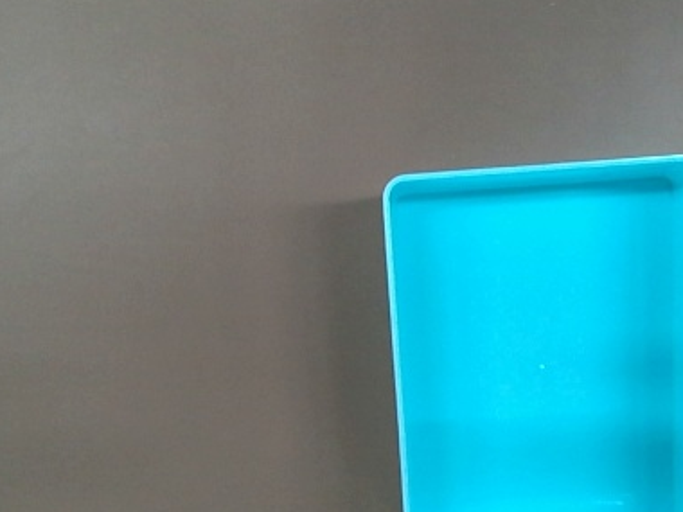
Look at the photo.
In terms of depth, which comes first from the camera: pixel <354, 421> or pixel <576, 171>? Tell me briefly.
Looking at pixel <354, 421> and pixel <576, 171>, the camera sits closer to pixel <576, 171>.
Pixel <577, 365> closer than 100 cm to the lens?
yep
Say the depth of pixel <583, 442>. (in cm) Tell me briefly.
Relative to the camera, pixel <583, 442> sits at a depth of 56.1 cm.
